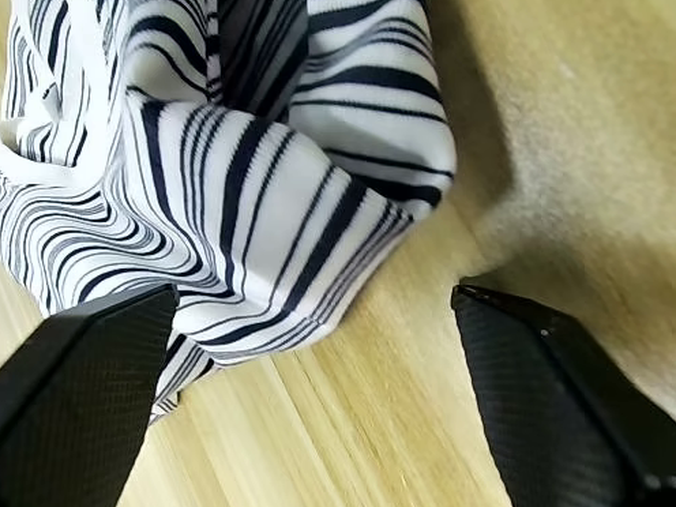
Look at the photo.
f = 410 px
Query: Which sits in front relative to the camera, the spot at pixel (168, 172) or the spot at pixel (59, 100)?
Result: The spot at pixel (168, 172).
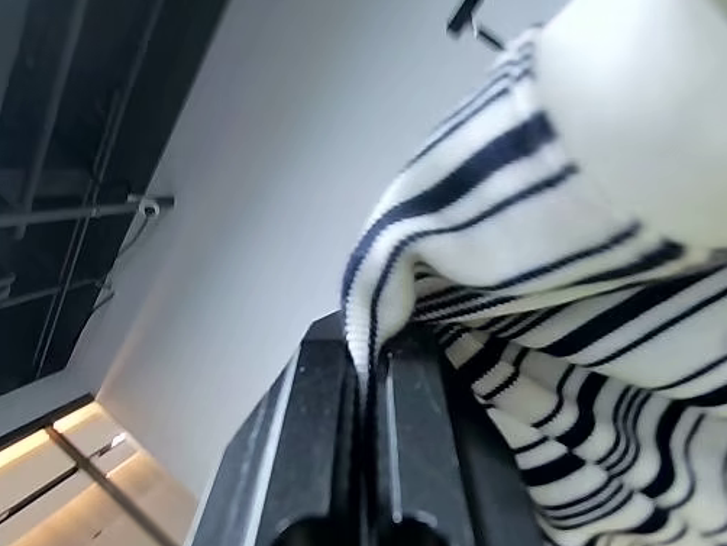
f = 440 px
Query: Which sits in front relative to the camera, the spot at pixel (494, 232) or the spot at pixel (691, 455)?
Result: The spot at pixel (494, 232).
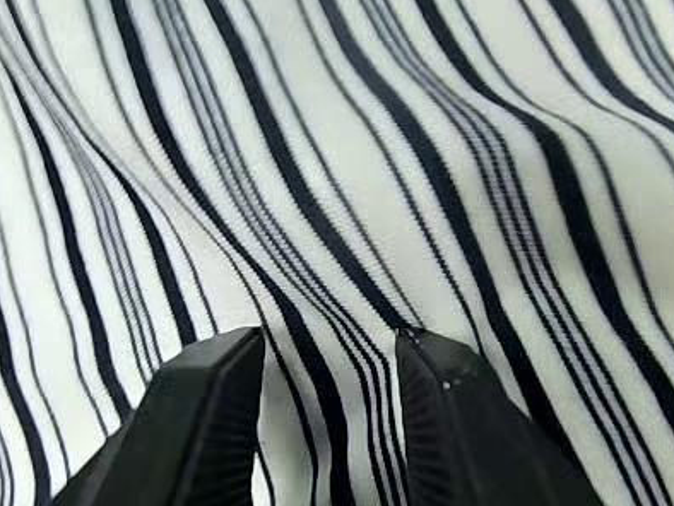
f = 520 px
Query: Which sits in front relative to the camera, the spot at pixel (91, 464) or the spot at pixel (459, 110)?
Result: The spot at pixel (91, 464).
